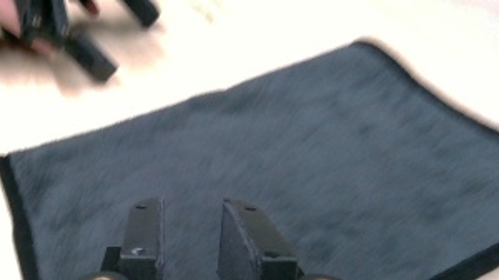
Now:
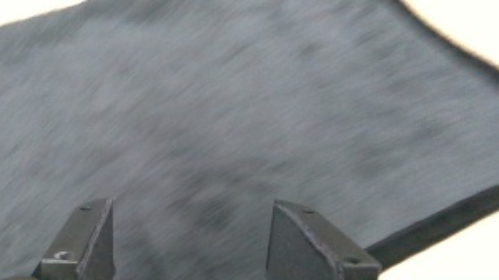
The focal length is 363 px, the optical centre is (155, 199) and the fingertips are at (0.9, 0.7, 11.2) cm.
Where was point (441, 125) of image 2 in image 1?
[482, 182]
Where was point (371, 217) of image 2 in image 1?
[442, 250]
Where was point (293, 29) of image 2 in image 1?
[350, 114]
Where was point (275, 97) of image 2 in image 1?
[347, 165]
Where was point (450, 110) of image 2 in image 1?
[487, 170]
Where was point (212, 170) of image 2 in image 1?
[311, 220]
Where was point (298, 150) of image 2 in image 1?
[373, 204]
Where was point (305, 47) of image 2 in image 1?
[362, 128]
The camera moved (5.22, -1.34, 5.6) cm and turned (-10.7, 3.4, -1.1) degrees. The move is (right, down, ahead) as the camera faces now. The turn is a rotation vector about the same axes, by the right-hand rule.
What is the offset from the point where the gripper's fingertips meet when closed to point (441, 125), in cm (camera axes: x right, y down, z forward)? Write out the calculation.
In image 1: (482, 182)
Lens distortion: small, but the parallax is too slight for a reliable depth
Estimated depth ≈ 16.6 cm
Right of the camera = (x - centre x) * depth / focal length = (441 - 155) * 16.6 / 363 = 13.1 cm
Down from the camera = (y - centre y) * depth / focal length = (125 - 199) * 16.6 / 363 = -3.4 cm
From the fingertips = (right, down, depth) - fingertips = (13.1, -3.4, 16.6) - (0.9, 0.7, 11.2) = (12.2, -4.1, 5.4) cm
Between the fingers? no
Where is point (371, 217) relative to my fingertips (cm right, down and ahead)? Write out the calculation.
In image 1: (442, 250)
Lens distortion: small
With the camera's turn undone = (442, 250) rotated by (10.7, -3.4, 1.1) degrees = (406, 186)
Parallax in x = 406 - 371 = 35 px
Pixels from centre = 406 - 155 = 251 px
Depth = (focal length * move right - pixels from centre * move ahead) / parallax = (363 * 5.22 - 251 * 5.6) / 35 = (1894.86 - 1405.6) / 35 = 489.26 / 35 = 14.0 cm
Right of the camera = (x - centre x) * depth / focal length = (371 - 155) * 14.0 / 363 = 8.3 cm
Down from the camera = (y - centre y) * depth / focal length = (217 - 199) * 14.0 / 363 = 0.7 cm
From the fingertips = (right, down, depth) - fingertips = (8.3, 0.7, 14.0) - (0.9, 0.7, 11.2) = (7.4, 0.0, 2.8) cm
Between the fingers? no
